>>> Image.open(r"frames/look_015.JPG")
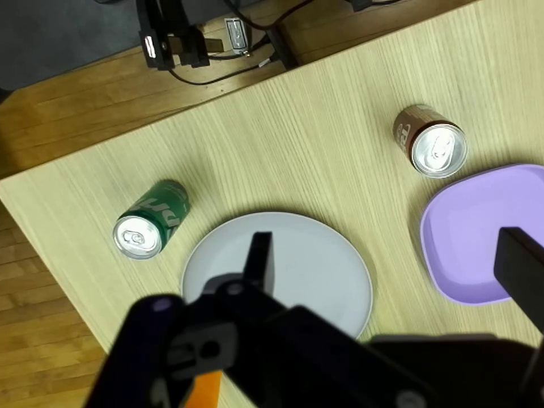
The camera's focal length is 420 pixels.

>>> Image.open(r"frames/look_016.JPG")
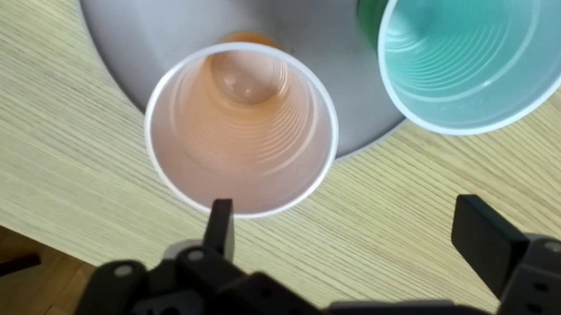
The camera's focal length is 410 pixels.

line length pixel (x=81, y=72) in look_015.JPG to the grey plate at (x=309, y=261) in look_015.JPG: 45.1 inches
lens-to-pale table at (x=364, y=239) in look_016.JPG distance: 15.0 inches
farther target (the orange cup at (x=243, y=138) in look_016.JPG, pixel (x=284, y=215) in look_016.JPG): pixel (x=284, y=215) in look_016.JPG
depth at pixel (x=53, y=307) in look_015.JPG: 65.6 inches
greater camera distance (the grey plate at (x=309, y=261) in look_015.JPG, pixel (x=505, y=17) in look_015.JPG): the grey plate at (x=309, y=261) in look_015.JPG
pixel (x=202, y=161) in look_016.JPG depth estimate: 8.9 inches
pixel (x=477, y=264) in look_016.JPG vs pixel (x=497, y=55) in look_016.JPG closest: pixel (x=477, y=264) in look_016.JPG
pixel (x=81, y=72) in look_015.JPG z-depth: 53.9 inches
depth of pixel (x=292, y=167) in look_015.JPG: 20.6 inches
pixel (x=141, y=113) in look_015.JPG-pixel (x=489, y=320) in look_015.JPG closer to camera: pixel (x=489, y=320) in look_015.JPG
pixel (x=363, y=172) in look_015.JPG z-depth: 20.3 inches
